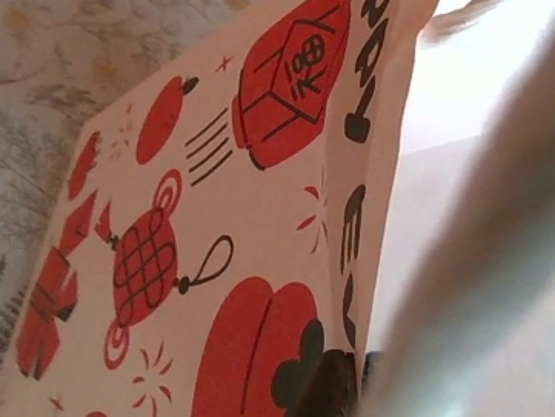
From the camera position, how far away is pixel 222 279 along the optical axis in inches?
4.39

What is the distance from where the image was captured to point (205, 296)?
0.375 feet

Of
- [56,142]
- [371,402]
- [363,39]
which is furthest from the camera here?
[56,142]

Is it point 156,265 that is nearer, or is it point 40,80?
point 156,265

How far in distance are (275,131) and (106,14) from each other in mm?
344

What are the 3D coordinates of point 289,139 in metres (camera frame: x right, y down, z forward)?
(0.002, -0.012, 0.107)

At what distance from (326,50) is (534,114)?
5.9cm

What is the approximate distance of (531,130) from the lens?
0.133 m

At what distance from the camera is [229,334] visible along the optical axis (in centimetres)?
10.4

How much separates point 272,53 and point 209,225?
37 mm

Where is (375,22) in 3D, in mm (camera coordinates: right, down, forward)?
(16, -29, 92)

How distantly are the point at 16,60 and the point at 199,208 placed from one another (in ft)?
0.978

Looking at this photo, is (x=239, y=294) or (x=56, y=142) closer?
(x=239, y=294)

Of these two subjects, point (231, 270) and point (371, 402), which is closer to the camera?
point (371, 402)

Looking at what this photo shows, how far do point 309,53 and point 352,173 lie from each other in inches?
1.40

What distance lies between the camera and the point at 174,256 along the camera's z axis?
129 millimetres

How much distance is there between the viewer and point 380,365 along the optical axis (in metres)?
0.084

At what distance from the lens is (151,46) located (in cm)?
42.6

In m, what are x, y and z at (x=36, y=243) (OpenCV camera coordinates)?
(-0.135, 0.019, 0.354)

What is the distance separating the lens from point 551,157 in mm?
132

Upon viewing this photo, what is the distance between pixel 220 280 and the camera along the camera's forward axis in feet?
0.367

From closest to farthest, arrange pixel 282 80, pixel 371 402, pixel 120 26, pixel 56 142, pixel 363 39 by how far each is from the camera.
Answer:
pixel 371 402, pixel 363 39, pixel 282 80, pixel 56 142, pixel 120 26

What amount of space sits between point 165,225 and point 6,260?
0.241m
